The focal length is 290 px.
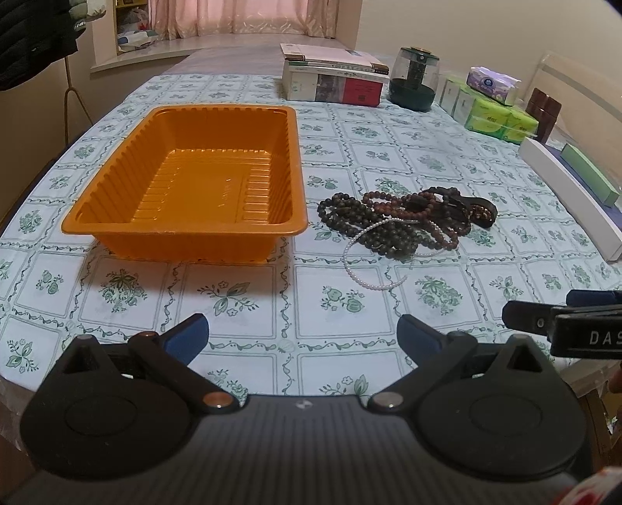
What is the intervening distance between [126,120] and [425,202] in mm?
536

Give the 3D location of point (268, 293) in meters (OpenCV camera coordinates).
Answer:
(-0.029, 0.040, 0.240)

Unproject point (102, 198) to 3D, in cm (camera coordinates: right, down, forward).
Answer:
(-19.0, -4.5, 22.4)

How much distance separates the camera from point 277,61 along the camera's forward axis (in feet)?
2.769

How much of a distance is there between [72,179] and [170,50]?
4.305ft

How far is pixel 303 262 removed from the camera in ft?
0.873

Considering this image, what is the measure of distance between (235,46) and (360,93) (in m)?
0.829

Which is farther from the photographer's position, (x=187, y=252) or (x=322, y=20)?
(x=322, y=20)

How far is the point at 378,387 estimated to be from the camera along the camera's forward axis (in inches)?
7.53

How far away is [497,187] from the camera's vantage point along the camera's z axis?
40.9 centimetres

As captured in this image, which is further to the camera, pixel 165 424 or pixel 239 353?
pixel 239 353

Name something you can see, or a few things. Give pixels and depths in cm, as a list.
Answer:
- orange tray (187,232): 19.0 cm

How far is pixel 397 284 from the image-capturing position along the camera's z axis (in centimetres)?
25.7

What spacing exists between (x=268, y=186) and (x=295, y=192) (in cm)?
11.1

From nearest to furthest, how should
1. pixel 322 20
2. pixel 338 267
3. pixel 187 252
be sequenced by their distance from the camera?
pixel 187 252 < pixel 338 267 < pixel 322 20

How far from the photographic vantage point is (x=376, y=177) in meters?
0.379

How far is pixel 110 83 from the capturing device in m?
1.148

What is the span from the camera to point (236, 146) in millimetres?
387
